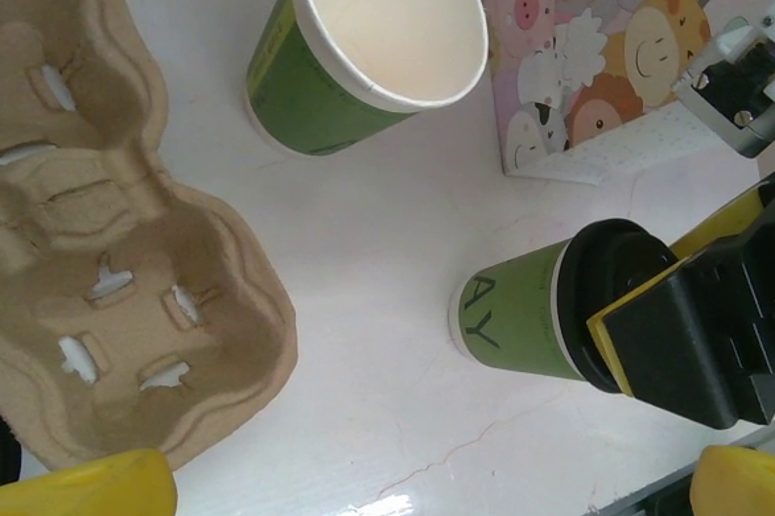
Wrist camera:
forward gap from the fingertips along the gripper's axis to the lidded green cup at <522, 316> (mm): 165
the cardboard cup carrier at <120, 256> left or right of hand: left
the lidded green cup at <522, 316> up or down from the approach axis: down
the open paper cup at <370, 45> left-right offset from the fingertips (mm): left: 32
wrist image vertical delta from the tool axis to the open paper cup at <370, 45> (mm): up: 66
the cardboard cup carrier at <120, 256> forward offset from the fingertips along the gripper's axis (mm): 129
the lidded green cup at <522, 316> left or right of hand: right
